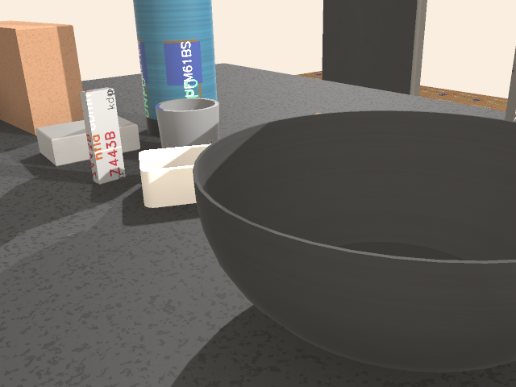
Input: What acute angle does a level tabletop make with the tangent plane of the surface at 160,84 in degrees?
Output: 90°
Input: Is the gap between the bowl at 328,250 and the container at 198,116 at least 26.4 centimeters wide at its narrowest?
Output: no
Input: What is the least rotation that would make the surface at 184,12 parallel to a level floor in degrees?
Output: 90°
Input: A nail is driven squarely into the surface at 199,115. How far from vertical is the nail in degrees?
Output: 87°
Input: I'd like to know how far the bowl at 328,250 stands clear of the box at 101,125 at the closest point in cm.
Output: 14.2 centimeters
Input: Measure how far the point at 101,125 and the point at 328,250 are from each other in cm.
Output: 24.6 centimeters
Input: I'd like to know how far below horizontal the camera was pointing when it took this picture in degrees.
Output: 22°
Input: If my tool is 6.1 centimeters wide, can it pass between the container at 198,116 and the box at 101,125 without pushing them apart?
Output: no
